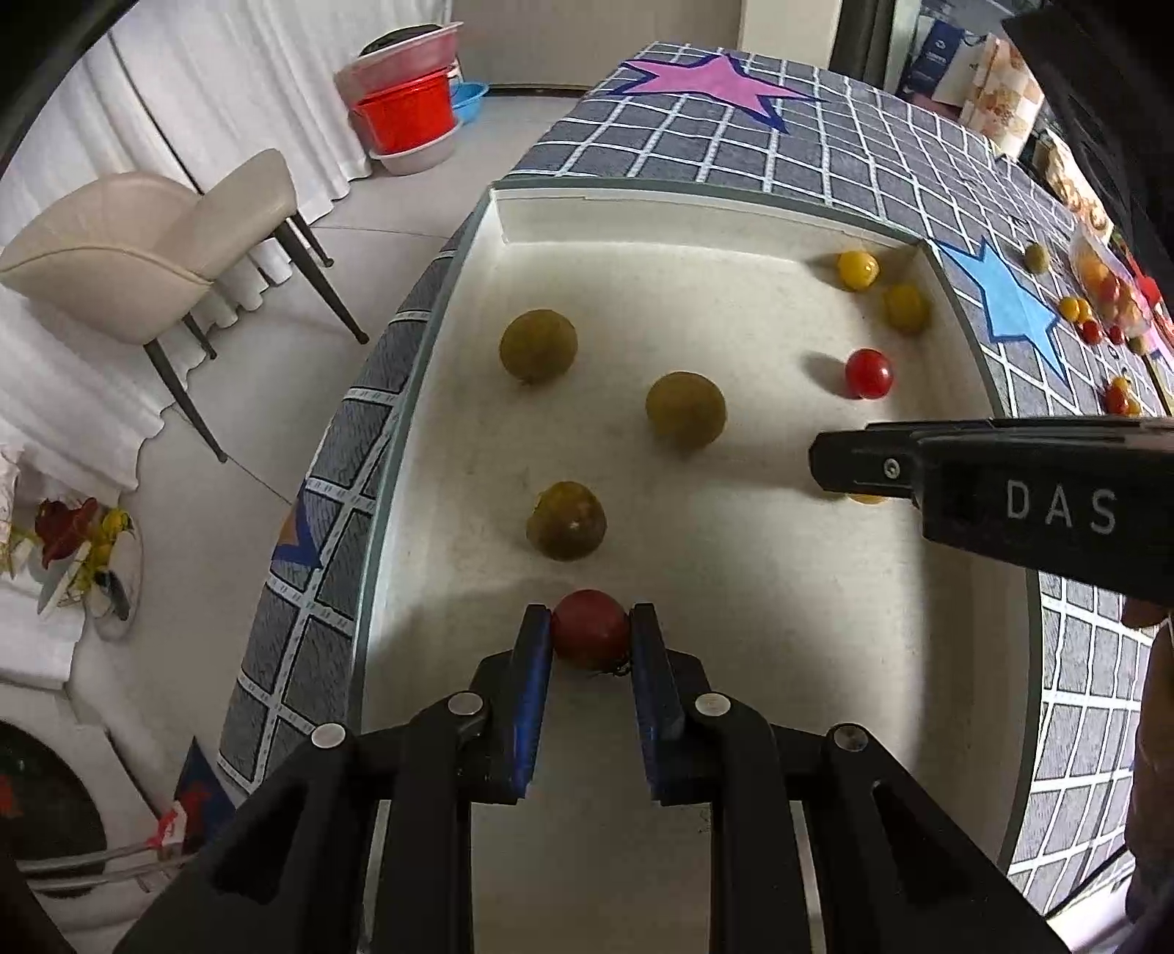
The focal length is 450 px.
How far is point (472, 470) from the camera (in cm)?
15.0
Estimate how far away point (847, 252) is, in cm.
16.8
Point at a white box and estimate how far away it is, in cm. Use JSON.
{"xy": [660, 219], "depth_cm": 17.4}
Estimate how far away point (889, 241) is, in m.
0.155
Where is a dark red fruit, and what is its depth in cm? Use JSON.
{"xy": [591, 627], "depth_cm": 11.2}
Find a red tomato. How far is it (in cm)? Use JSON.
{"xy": [869, 372], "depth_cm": 14.0}
